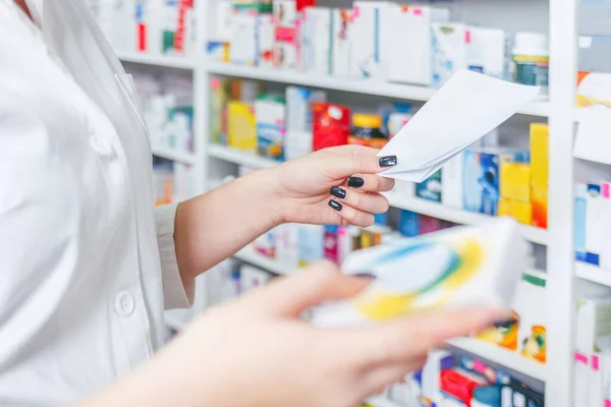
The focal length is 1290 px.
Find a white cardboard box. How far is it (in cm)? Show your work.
Location: (410, 42)
Edge pixels: (406, 82), (414, 6)
Size in the image = √((414 - 406)² + (82 - 6)²) = 76 px
Actual size ≈ 11.3 cm
Distance = focal length · actual size / size in the image = 1290 · 11.3 / 76 = 191.8 cm
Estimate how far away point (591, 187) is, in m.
1.65
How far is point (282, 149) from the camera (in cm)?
225.7
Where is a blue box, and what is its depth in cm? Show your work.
Location: (486, 177)
Edge pixels: (470, 211), (498, 149)
Size in the image = √((498 - 470)² + (211 - 149)²) = 68 px
Actual size ≈ 9.6 cm
Distance = focal length · actual size / size in the image = 1290 · 9.6 / 68 = 182.1 cm
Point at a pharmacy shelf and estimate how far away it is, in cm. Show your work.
Location: (345, 84)
Edge pixels: (208, 66), (547, 109)
Size in the image = √((547 - 208)² + (109 - 66)²) = 342 px
Actual size ≈ 53.2 cm
Distance = focal length · actual size / size in the image = 1290 · 53.2 / 342 = 200.7 cm
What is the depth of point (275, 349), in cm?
101.8
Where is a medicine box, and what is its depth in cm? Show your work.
Location: (539, 173)
Edge pixels: (539, 123), (540, 227)
Size in the image = √((540 - 539)² + (227 - 123)²) = 104 px
Actual size ≈ 13.9 cm
Distance = focal length · actual size / size in the image = 1290 · 13.9 / 104 = 172.4 cm
